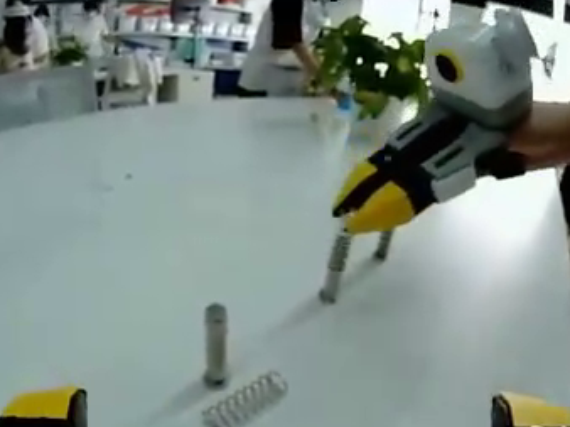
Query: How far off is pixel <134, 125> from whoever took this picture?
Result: 82 centimeters
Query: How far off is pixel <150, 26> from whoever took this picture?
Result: 418 centimeters
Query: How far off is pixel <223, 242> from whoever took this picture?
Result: 36 centimeters
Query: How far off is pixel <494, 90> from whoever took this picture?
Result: 19 centimeters
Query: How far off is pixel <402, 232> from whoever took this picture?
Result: 42 centimeters
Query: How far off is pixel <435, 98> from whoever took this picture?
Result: 27 centimeters
